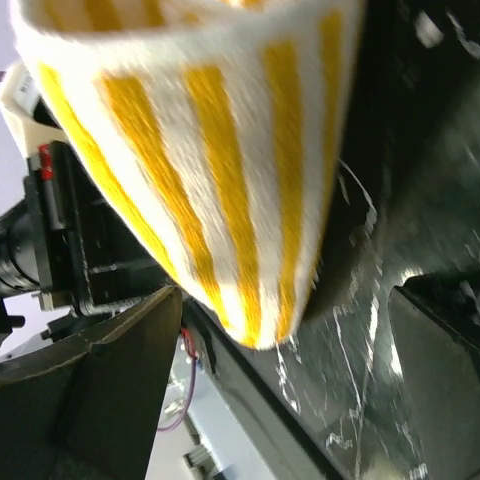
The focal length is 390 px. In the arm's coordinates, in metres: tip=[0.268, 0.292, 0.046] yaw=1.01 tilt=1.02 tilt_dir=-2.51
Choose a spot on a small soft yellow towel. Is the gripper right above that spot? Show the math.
Small soft yellow towel: at (199, 109)
Where the gripper would land: (357, 264)
Offset right in the picture ≈ 0.015 m, after correcting for the viewing angle (in raw pixels, the point is left of the landing spot)
Offset up in the picture ≈ 0.076 m
Picture right, in the arm's axes = (cos(yaw), sin(yaw)) = (cos(1.01), sin(1.01)) = (0.532, 0.847)
Picture up, in the arm's axes = (-sin(yaw), cos(yaw)) = (-0.847, 0.532)
Move = offset right × picture right + offset up × picture up = 0.015 × (0.532, 0.847) + 0.076 × (-0.847, 0.532) = (-0.056, 0.053) m
New position = tip + move = (0.268, 0.292) + (-0.056, 0.053) = (0.212, 0.345) m
Length of the move = √((-0.056)² + 0.053²) = 0.077 m
Lined up (within 0.02 m)? 0.077 ≥ 0.02, so no
